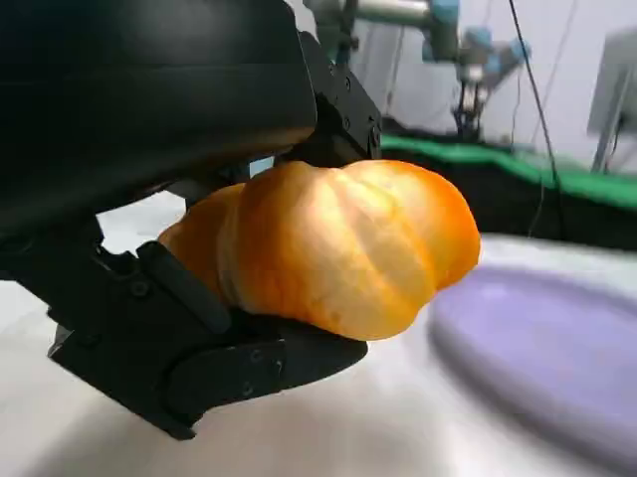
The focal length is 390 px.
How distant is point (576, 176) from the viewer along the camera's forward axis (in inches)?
29.01

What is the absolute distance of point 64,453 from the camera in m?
0.14

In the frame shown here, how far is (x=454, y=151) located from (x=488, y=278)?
0.51m

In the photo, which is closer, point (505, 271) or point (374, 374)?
point (374, 374)

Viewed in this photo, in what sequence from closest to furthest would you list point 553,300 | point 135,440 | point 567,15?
1. point 135,440
2. point 553,300
3. point 567,15

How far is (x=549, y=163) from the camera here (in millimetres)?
773

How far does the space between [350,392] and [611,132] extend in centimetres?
144.7

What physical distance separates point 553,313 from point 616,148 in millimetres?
1297

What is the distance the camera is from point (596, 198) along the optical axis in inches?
28.76

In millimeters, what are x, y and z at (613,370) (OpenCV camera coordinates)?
(168, 76, 225)

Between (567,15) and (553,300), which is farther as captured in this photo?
(567,15)

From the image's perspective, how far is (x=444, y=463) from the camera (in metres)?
0.16

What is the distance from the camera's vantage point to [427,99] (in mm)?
1407

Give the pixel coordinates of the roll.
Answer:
(333,243)

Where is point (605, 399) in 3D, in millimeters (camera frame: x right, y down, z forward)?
(144, 82, 197)

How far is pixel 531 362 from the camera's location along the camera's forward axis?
0.740ft

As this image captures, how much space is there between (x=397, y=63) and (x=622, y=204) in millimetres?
938

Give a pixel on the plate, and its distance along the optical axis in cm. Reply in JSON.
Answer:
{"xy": [547, 359], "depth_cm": 23.1}

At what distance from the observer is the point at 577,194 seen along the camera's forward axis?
0.73 m
